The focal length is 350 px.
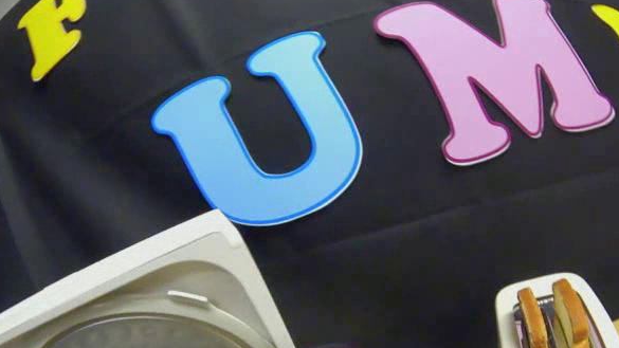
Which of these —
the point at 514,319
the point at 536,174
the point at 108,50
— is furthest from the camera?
the point at 108,50

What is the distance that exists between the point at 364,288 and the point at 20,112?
78.6 centimetres

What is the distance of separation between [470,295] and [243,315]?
17.75 inches

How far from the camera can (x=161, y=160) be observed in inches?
21.67

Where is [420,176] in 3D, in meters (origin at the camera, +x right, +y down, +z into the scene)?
(0.166, -0.003, 0.492)

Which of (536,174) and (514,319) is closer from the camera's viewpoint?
(514,319)

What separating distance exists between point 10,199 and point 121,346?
66.1 cm

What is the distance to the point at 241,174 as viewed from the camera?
0.531 metres

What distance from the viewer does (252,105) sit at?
1.721 feet

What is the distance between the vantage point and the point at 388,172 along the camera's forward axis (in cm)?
49.9

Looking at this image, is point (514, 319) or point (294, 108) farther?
point (294, 108)

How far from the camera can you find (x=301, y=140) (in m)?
0.517

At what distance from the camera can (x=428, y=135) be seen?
0.487 meters

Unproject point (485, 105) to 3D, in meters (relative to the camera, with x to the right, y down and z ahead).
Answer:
(0.273, -0.138, 0.471)

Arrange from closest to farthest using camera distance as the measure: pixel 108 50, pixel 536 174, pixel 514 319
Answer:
pixel 514 319 → pixel 536 174 → pixel 108 50

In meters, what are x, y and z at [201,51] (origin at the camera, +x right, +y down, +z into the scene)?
(-0.168, -0.249, 0.529)

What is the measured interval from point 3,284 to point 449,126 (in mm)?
959

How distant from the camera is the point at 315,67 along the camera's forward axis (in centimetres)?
50.5

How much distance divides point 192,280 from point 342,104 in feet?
1.317

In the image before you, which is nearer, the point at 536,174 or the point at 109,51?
the point at 536,174

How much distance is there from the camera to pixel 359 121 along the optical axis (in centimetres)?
50.3

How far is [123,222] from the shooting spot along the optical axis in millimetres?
540

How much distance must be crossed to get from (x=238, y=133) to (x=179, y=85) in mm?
149
